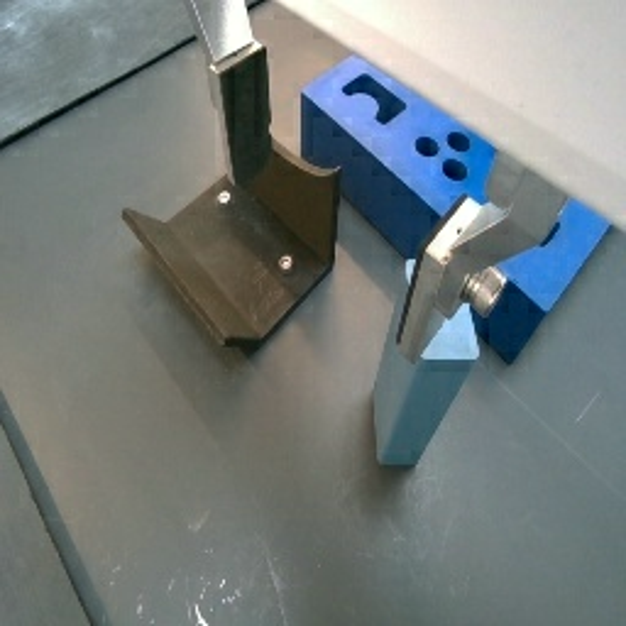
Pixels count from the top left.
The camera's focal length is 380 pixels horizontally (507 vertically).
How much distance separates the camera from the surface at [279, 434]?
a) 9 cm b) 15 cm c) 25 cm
c
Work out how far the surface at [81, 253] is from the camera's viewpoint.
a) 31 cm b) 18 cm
a
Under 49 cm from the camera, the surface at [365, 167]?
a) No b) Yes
b
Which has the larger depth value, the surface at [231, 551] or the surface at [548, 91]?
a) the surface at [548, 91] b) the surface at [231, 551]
b
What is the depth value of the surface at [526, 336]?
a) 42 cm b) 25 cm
b
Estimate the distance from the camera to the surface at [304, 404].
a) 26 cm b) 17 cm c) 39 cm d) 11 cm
a
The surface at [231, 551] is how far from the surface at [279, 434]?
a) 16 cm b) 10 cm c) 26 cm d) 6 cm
d
